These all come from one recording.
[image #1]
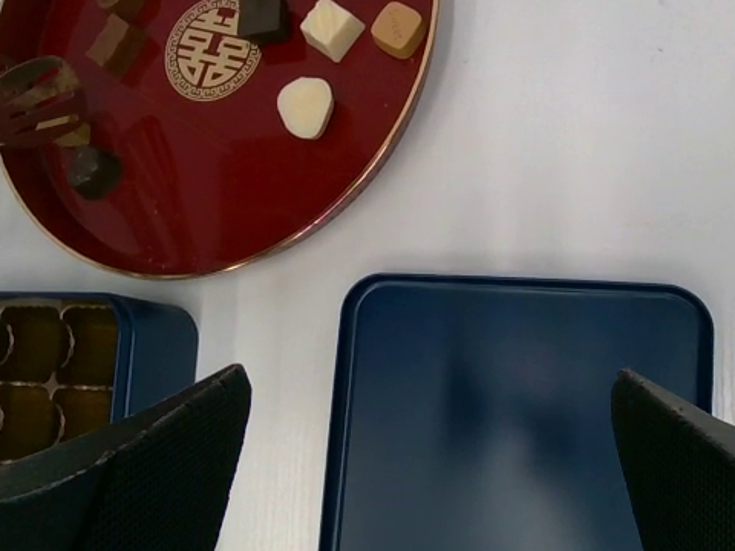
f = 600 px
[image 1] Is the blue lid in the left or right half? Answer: right
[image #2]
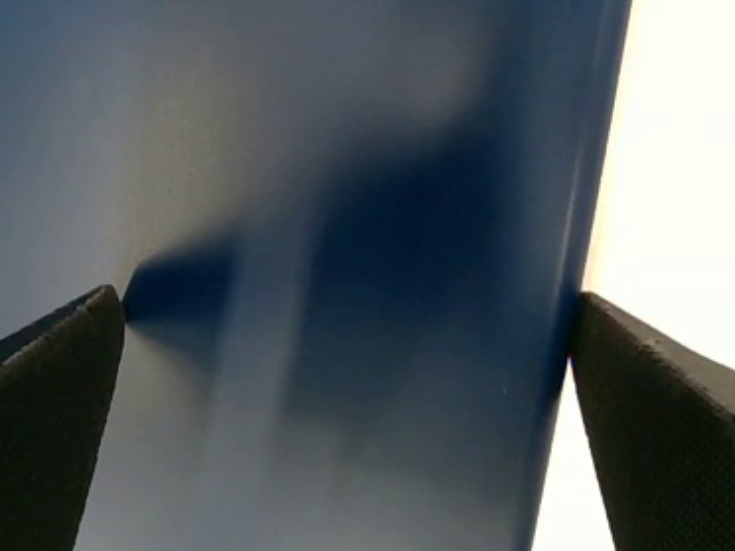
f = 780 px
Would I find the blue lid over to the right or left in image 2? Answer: left
